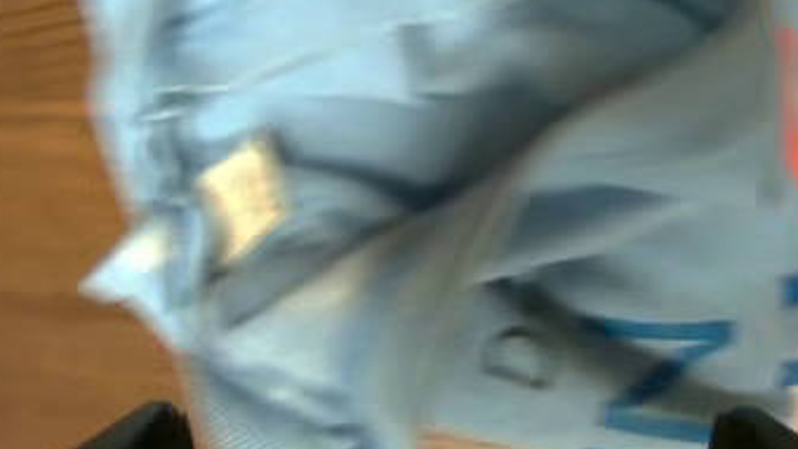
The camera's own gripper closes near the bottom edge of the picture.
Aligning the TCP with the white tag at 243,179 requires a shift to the left.
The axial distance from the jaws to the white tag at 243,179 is 11.1 cm.
